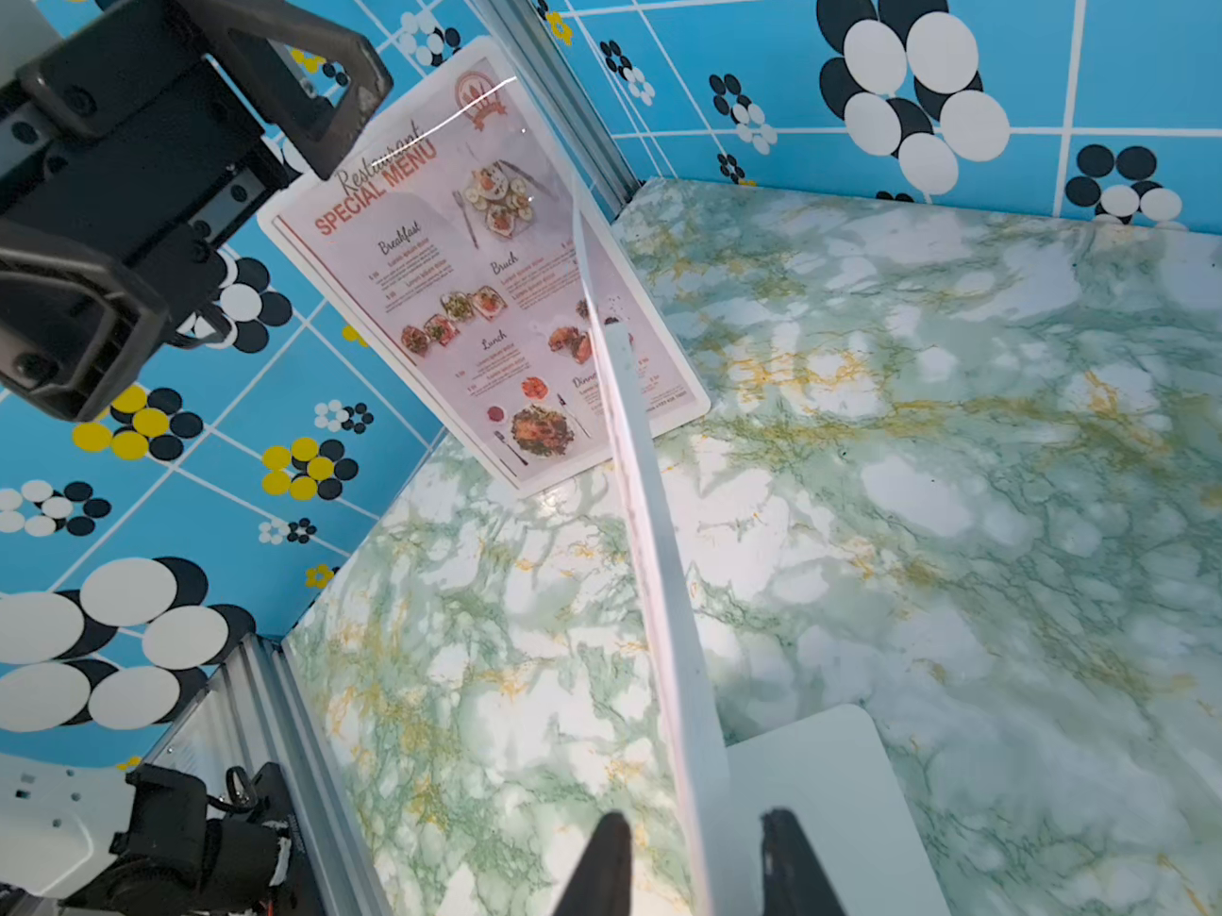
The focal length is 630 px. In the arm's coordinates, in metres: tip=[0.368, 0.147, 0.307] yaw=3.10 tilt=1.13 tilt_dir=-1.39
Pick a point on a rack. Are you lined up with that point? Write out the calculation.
Rack: pixel (845, 842)
Spot straight below the gripper: (682, 846)
Gap right in the image ≈ -0.041 m (as if seen from straight overhead; perspective puts the point's pixel right of the landing spot)
Gap up in the image ≈ 0.040 m
Image right, in the arm's axes = (cos(yaw), sin(yaw)) = (cos(3.10), sin(3.10)) = (-0.999, 0.042)
Image up, in the arm's axes = (-sin(yaw), cos(yaw)) = (-0.042, -0.999)
Move = gap right × image right + gap up × image up = -0.041 × (-0.999, 0.042) + 0.040 × (-0.042, -0.999) = (0.039, -0.042) m
New position = tip + move = (0.368, 0.147) + (0.039, -0.042) = (0.407, 0.105) m
Length of the move = √(0.039² + (-0.042)²) = 0.057 m
Lined up (within 0.02 m)? 0.057 ≥ 0.02, so no
